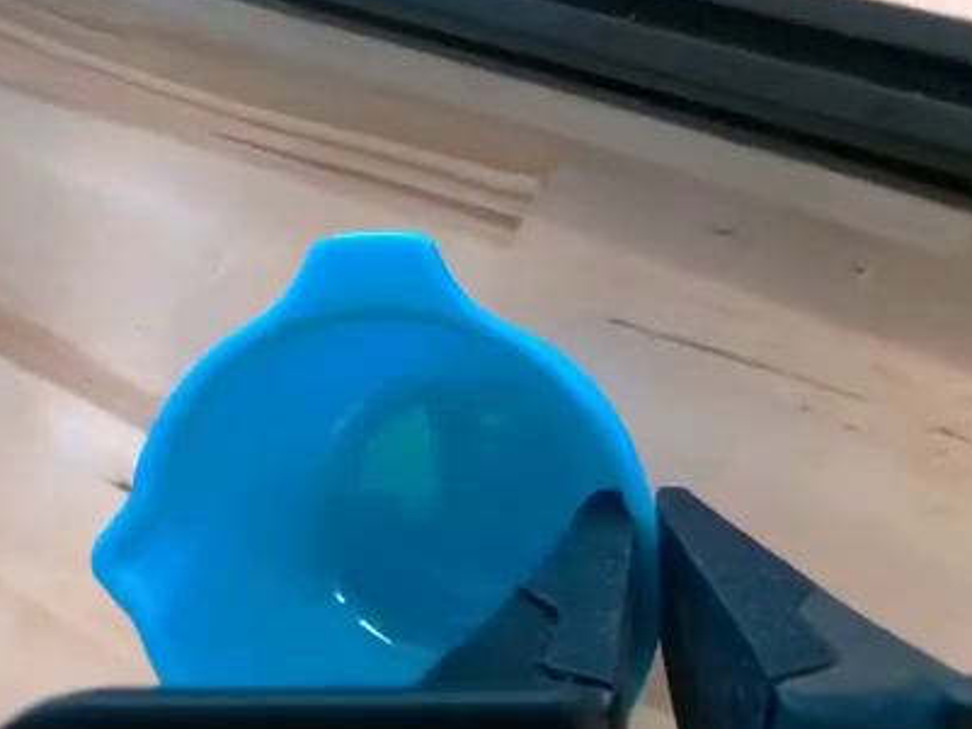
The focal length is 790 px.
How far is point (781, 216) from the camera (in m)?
0.137
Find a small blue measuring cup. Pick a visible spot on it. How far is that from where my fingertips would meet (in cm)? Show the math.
Where the fingertips would meet: pixel (647, 522), depth ≈ 10.9 cm
Small blue measuring cup: pixel (381, 449), depth ≈ 12.6 cm
Ahead = object depth - fingertip depth = 12.6 - 10.9 = 1.7 cm
Right of the fingertips ≈ -4.1 cm
Down from the fingertips ≈ -0.9 cm
Distance = sqrt(ahead^2 + right^2 + down^2) = sqrt(1.7^2 + (-4.1)^2 + (-0.9)^2) = 4.5 cm
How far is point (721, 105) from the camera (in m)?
0.139
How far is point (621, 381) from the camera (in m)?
0.141
